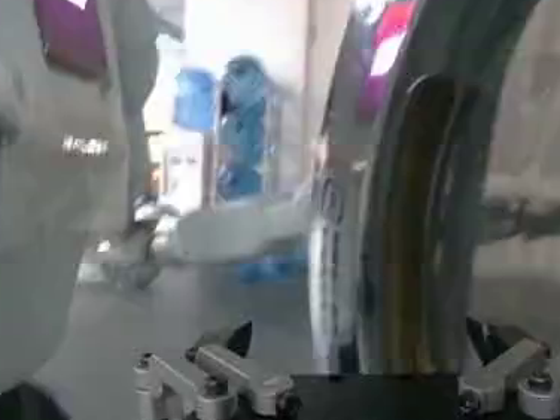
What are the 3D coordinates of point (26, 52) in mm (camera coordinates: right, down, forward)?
(-152, -95, 317)

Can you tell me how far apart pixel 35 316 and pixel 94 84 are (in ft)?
0.573

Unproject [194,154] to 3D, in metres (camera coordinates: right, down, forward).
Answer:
(-0.287, -0.191, 1.740)

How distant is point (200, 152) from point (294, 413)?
1644 millimetres

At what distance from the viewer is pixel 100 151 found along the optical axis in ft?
1.253

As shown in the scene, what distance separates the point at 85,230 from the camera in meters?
0.390

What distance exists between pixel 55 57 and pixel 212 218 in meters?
0.313

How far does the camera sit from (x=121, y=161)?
1.345 feet

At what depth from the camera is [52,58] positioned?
1.106 ft

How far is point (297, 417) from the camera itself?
12.9 centimetres

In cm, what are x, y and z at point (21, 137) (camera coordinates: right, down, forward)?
(-15.2, -4.3, 31.3)

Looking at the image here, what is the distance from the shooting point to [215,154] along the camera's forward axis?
1720mm

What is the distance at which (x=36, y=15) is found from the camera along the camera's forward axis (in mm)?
328

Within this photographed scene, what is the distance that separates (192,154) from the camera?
1.742 m

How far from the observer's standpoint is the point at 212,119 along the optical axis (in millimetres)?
1718

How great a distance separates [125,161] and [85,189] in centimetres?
5.1
